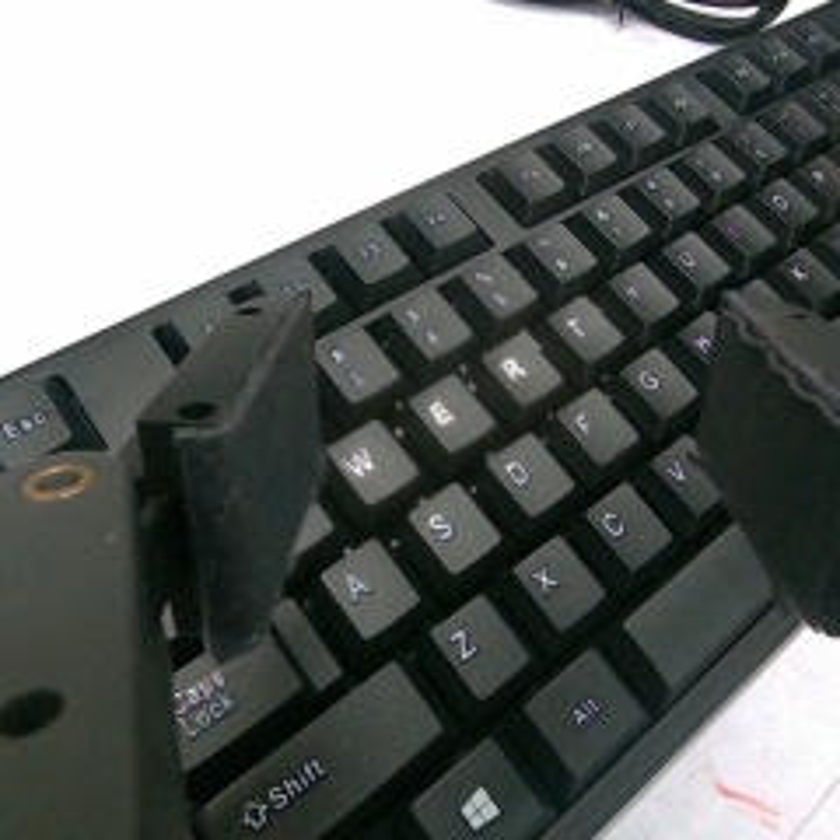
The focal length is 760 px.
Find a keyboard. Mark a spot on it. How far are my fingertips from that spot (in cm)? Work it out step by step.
Where the fingertips would meet: at (495, 387), depth ≈ 10.8 cm
Keyboard: at (530, 617), depth ≈ 13.6 cm
Forward = object depth − fingertip depth = 13.6 − 10.8 = 2.8 cm
Right of the fingertips ≈ 0.7 cm
Down from the fingertips ≈ 4.0 cm
Total distance = √(forward² + right² + down²) = √(2.8² + 0.7² + 4.0²) = 4.9 cm
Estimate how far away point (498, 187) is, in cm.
18.5
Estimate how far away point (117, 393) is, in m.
0.14
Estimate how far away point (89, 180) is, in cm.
18.8
